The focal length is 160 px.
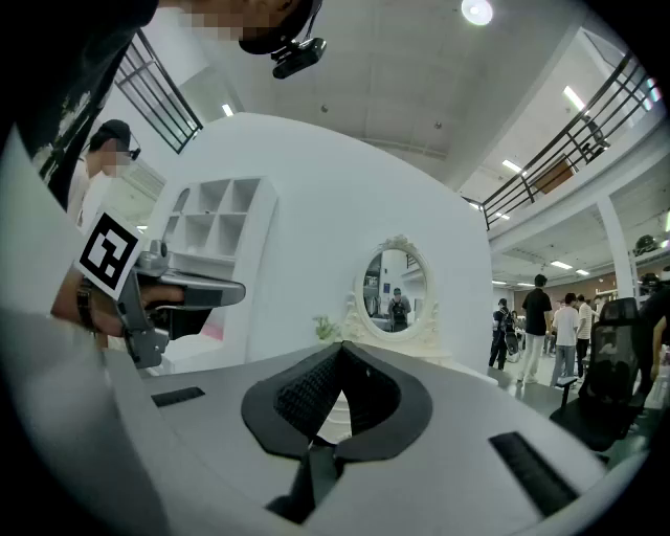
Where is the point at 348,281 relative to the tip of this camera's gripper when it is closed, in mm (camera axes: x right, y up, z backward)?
(72, -43, -930)

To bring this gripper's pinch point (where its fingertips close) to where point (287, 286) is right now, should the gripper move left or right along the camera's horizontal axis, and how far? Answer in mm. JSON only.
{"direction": "left", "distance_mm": 343}

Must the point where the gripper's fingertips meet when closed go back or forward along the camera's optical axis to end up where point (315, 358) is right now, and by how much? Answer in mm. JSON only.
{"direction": "back", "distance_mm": 21}

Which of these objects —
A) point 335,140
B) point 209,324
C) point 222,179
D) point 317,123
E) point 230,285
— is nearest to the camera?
point 230,285

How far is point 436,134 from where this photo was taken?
10.017 ft

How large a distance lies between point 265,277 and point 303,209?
586 millimetres

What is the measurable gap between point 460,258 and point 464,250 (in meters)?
0.083

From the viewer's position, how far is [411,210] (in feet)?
3.694

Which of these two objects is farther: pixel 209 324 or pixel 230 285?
pixel 209 324

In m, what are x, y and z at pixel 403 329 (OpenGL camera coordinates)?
(0.427, -0.411, -0.956)

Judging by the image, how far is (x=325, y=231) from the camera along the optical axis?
3.684ft

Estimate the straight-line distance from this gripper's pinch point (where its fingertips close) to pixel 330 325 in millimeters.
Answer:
822

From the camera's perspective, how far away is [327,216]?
3.768ft

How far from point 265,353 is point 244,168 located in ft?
5.637

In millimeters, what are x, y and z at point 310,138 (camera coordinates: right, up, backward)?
(-290, 1329, -1373)

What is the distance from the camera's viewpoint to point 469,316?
923mm

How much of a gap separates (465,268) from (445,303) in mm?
325

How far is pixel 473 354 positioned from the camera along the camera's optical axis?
2.805 feet

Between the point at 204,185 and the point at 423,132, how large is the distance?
16.054ft

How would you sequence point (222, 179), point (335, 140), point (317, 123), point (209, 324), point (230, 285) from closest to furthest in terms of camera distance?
1. point (230, 285)
2. point (209, 324)
3. point (222, 179)
4. point (335, 140)
5. point (317, 123)

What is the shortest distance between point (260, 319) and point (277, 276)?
330 millimetres

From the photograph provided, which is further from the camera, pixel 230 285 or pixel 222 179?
pixel 222 179

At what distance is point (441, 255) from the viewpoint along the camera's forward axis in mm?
1035

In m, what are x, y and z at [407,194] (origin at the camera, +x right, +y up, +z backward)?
(0.564, 0.589, -1.164)

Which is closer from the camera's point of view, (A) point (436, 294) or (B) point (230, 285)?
(B) point (230, 285)

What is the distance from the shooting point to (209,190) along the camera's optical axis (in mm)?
1093

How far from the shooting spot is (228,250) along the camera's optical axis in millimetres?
1045
